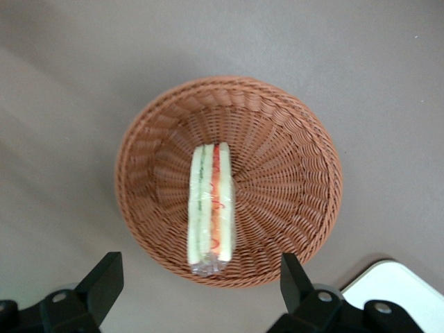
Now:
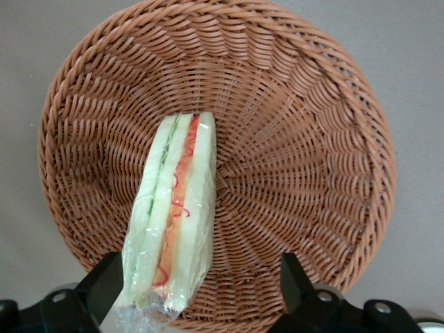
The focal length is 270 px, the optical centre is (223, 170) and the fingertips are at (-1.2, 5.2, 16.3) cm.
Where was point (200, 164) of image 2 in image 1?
[225, 176]
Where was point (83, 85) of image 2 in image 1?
[143, 135]
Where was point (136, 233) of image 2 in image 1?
[194, 221]
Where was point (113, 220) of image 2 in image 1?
[162, 220]
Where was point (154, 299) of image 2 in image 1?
[212, 256]
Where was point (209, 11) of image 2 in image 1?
[222, 87]
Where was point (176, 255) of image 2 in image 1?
[221, 230]
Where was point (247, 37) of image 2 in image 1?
[244, 97]
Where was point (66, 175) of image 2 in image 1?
[132, 193]
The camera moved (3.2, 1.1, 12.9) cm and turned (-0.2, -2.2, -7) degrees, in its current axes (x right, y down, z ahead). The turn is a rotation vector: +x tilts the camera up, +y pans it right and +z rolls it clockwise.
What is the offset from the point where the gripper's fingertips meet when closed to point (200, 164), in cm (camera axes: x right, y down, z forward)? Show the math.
In image 1: (225, 176)
Lens distortion: small
With the camera's turn undone = (225, 176) rotated by (0.2, 2.2, 7) degrees = (235, 176)
Parallax in x = 235 - 200 = 35 px
Pixels from centre = 235 - 223 = 12 px
Depth = (focal length · move right - pixels from centre · move ahead) / parallax = (270 · 3.2 - 12 · 12.9) / 35 = (864 - 154.8) / 35 = 709.2 / 35 = 20.3 cm
Right of the camera = (x - centre x) · depth / focal length = (200 - 223) · 20.3 / 270 = -1.7 cm
Down from the camera = (y - centre y) · depth / focal length = (164 - 170) · 20.3 / 270 = -0.5 cm
Offset = (right, down, depth) - fingertips = (-1.7, -0.5, 20.3) - (-1.2, 5.2, 16.3) = (-0.5, -5.7, 4.0) cm
Is that point where the fingertips would close? no
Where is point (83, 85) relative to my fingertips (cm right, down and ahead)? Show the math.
In image 1: (143, 135)
Lens distortion: small
With the camera's turn undone = (143, 135) rotated by (0.2, 2.2, 7) degrees = (159, 126)
Parallax in x = 159 - 83 = 76 px
Pixels from centre = 159 - 223 = -64 px
Depth = (focal length · move right - pixels from centre · move ahead) / parallax = (270 · 3.2 - (-64) · 12.9) / 76 = (864 - (-825.6)) / 76 = 1689.6 / 76 = 22.2 cm
Right of the camera = (x - centre x) · depth / focal length = (83 - 223) · 22.2 / 270 = -11.5 cm
Down from the camera = (y - centre y) · depth / focal length = (85 - 170) · 22.2 / 270 = -7.0 cm
Offset = (right, down, depth) - fingertips = (-11.5, -7.0, 22.2) - (-1.2, 5.2, 16.3) = (-10.3, -12.2, 5.9) cm
Is that point where the fingertips would close? no
